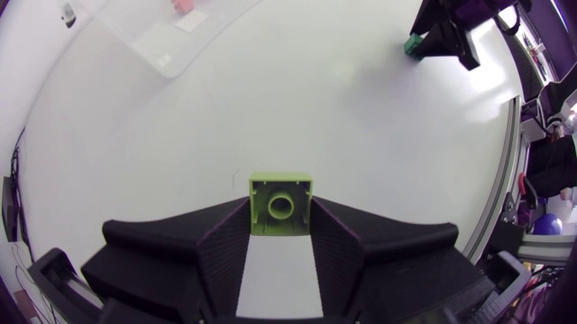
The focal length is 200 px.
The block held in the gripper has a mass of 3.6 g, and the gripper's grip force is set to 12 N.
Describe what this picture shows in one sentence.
A wrist camera looks down at a white table as a black gripper holds a small lime green block, with a clear bin and a second dark gripper farther off.
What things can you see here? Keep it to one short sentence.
A white table, a green block between black gripper fingers, a clear plastic bin, another dark gripper and some cables.
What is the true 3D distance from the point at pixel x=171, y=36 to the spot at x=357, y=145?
I'd say 11.6 in.
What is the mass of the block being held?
3.6 g
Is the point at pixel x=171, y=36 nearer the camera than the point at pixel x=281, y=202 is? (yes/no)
no
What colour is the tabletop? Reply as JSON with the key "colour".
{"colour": "white"}
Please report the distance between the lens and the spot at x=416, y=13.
It's roughly 10.3 in from the lens.
